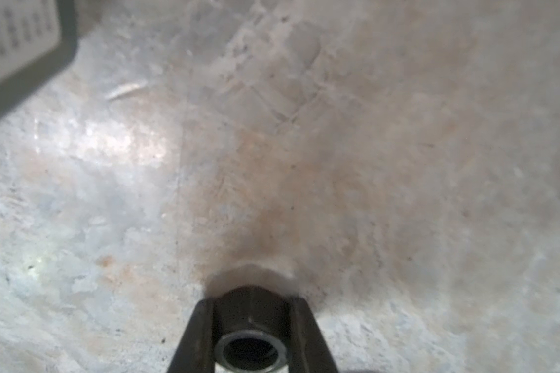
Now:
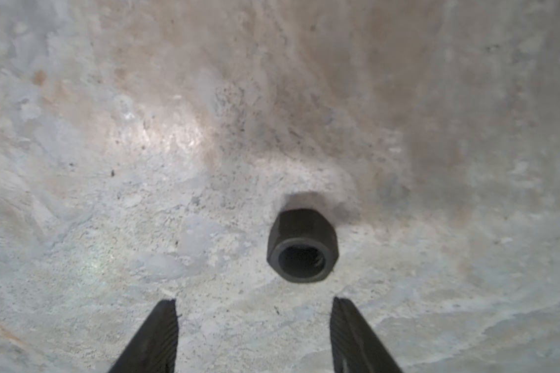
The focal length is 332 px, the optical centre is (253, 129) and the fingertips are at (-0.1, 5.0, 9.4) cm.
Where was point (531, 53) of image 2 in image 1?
out of view
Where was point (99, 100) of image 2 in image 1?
[169, 285]
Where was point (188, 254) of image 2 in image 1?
out of view
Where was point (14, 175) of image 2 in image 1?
[45, 333]
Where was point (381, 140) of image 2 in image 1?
[444, 340]
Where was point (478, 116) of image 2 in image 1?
[535, 332]
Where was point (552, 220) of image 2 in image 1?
out of view
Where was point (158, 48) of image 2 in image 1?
[249, 254]
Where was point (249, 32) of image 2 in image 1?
[347, 254]
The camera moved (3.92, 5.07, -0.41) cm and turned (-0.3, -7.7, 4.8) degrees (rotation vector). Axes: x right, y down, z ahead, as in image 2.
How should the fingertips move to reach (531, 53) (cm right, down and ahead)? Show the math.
Same point in image 1: out of view, so can't triangulate
Estimated depth: about 8.1 cm
Right of the camera: about 6.8 cm
Down from the camera: about -1.7 cm
From the fingertips = (right, down, depth) - fingertips = (6.8, -1.7, 8.1) - (-0.1, 5.0, 9.4) = (6.9, -6.7, -1.3) cm
Between the fingers? no
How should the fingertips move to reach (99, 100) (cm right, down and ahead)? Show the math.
Same point in image 1: (169, 285)
Lens distortion: small
Corrected for the turn = (169, 285) rotated by (0.3, 7.7, -4.8) degrees = (228, 284)
Disparity in y = 284 - 100 = 184 px
Pixels from centre = 284 - 129 = 155 px
Depth = (focal length * move down - pixels from centre * move ahead) / disparity = (332 * 5.07 - 155 * (-0.41)) / 184 = (1683.24 - (-63.55)) / 184 = 1746.79 / 184 = 9.5 cm
Right of the camera = (x - centre x) * depth / focal length = (99 - 253) * 9.5 / 332 = -4.4 cm
Down from the camera = (y - centre y) * depth / focal length = (100 - 129) * 9.5 / 332 = -0.8 cm
From the fingertips = (right, down, depth) - fingertips = (-4.4, -0.8, 9.5) - (-0.1, 5.0, 9.4) = (-4.3, -5.8, 0.1) cm
Between the fingers? no
